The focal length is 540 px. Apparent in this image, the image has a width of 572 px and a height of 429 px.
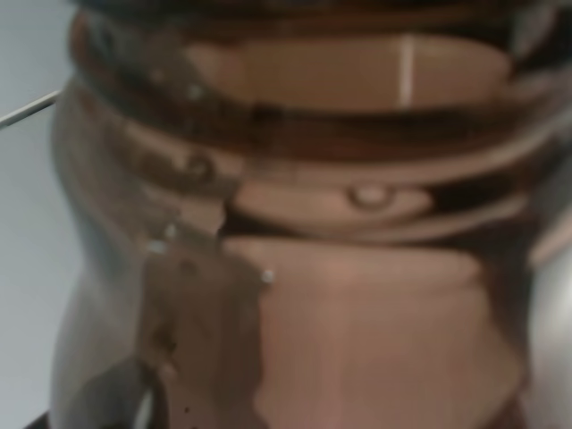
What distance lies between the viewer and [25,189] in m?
0.41

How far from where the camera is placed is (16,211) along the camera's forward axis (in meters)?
0.40

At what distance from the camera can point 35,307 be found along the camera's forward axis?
371 mm

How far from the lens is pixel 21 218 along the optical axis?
40.0cm

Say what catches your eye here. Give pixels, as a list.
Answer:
- bottle [340, 269]
